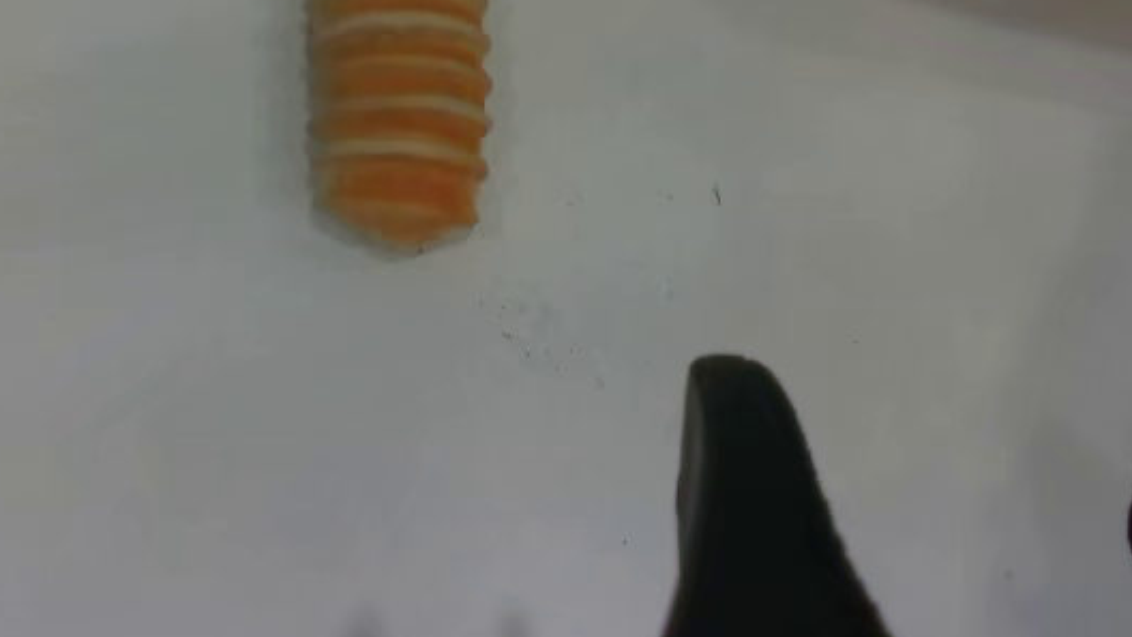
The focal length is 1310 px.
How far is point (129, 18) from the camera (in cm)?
46.4
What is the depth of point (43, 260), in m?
0.429
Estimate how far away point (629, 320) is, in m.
0.435
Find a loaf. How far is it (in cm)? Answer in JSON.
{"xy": [395, 48], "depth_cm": 41.2}
